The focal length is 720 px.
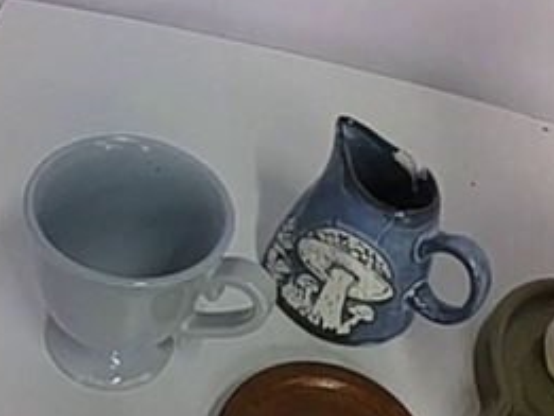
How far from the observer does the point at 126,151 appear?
12.55 inches

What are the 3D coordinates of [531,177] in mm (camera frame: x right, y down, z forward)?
(206, -26, 560)

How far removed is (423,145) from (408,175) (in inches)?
6.88

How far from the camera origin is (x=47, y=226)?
294 mm

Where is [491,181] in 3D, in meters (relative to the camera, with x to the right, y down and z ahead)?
(0.165, -0.021, 0.541)

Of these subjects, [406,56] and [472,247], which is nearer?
[472,247]

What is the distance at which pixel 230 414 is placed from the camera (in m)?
0.33

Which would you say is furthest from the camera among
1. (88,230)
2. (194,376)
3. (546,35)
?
(546,35)

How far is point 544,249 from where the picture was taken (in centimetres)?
49.9

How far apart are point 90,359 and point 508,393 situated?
0.22 metres

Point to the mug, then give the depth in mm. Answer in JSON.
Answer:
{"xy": [128, 249], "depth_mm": 337}

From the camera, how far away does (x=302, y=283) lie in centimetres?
38.0

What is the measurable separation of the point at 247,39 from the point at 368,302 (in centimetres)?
31.3

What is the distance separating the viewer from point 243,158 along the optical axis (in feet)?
1.58

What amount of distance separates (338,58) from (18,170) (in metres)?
0.31

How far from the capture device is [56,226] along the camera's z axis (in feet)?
1.00

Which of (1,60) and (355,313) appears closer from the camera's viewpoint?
(355,313)

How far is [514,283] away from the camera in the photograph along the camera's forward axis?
463mm
